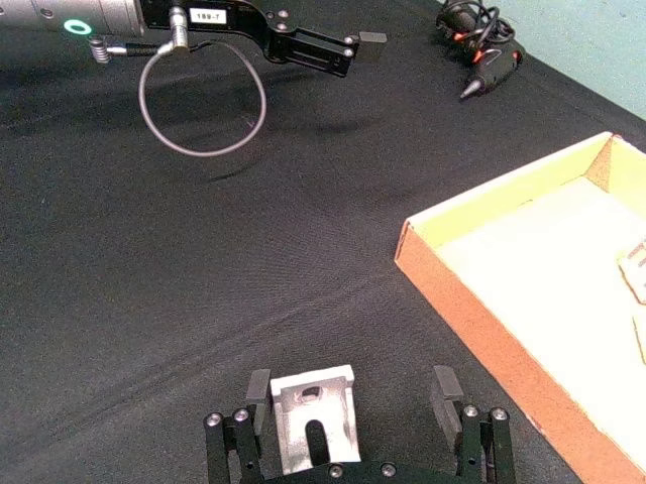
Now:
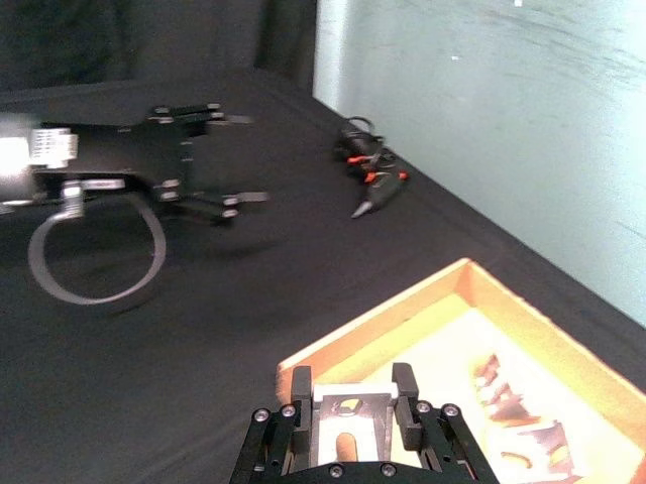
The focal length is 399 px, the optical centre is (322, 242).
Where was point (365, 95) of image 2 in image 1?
out of view
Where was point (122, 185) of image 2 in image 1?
[226, 19]
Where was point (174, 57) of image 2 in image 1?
out of view
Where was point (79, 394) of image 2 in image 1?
[187, 249]
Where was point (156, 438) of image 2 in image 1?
[269, 293]
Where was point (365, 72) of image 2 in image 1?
out of view
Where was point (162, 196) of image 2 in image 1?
[276, 26]
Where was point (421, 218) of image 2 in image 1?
[537, 103]
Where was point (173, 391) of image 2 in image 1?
[281, 252]
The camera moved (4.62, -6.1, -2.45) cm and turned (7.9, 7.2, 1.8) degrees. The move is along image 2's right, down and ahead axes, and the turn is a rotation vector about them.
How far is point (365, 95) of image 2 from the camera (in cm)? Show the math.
Same point in image 1: out of view, so can't triangulate
Estimated depth ≈ 96.2 cm
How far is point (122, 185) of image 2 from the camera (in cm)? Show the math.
Same point in image 1: (226, 19)
Lens distortion: small
With the camera's turn undone = (226, 19) rotated by (-7.9, -7.2, -1.8) degrees = (173, 83)
Shift in y = 83 - 185 = -102 px
Pixels from centre = 83 - 242 = -159 px
Depth = (focal length × move down - pixels from centre × move ahead) / shift = (399 × (-6.1) - (-159) × (-2.45)) / (-102) = (-2433.9 - 389.55) / (-102) = -2823.45 / (-102) = 27.7 cm
